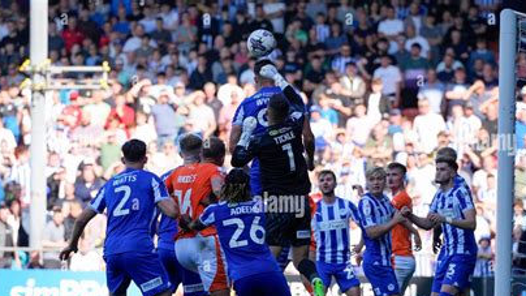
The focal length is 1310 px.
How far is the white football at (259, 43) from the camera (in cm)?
1280.5
